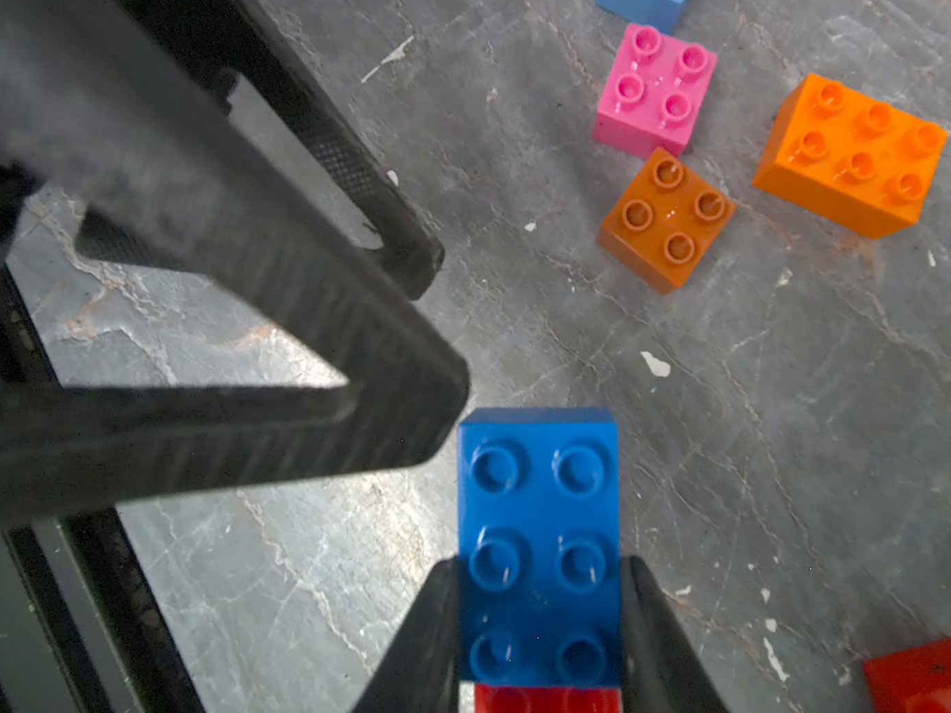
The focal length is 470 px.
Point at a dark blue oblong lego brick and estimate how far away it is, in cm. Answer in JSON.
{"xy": [538, 459], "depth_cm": 9.3}
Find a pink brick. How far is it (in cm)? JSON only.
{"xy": [662, 70], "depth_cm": 15.4}
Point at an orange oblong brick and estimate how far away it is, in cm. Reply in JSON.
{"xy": [851, 157], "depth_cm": 14.6}
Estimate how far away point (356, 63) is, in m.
0.176
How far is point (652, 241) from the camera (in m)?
0.148
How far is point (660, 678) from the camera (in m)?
0.065
